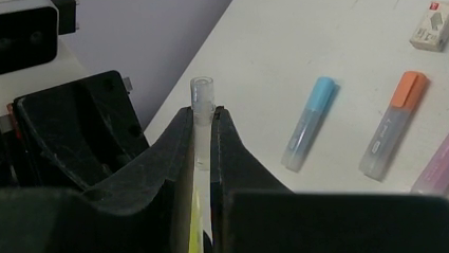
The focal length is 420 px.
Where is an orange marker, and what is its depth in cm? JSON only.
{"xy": [409, 90], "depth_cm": 41.2}
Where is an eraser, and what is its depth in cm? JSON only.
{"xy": [433, 32], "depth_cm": 43.0}
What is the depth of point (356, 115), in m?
0.46
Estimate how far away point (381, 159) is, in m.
0.40
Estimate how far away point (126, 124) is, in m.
0.23
